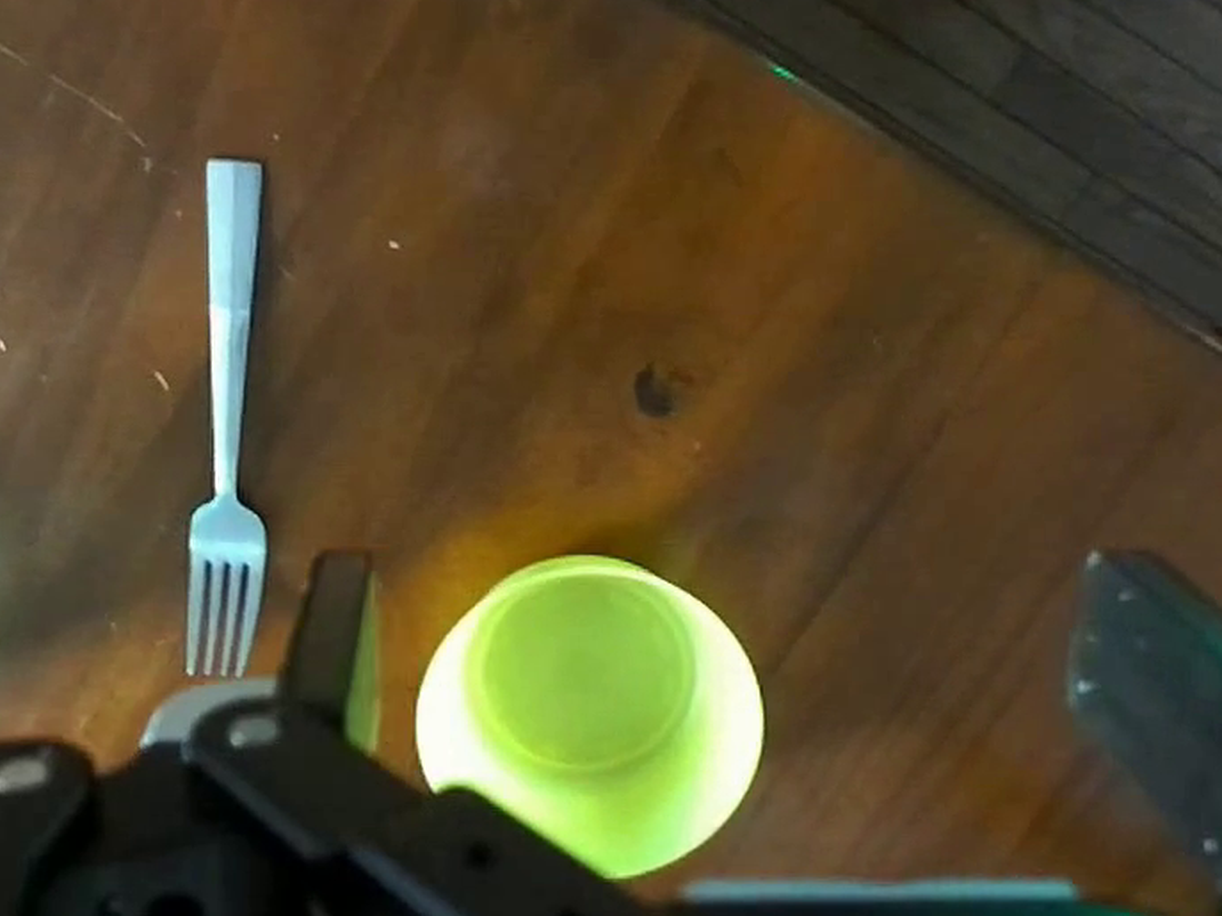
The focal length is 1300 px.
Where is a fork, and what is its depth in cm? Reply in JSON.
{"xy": [226, 525], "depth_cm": 48.5}
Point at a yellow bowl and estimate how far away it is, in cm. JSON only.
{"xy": [589, 721], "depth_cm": 50.6}
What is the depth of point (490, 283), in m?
0.46
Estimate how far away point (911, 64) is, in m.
1.18
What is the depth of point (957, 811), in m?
0.52
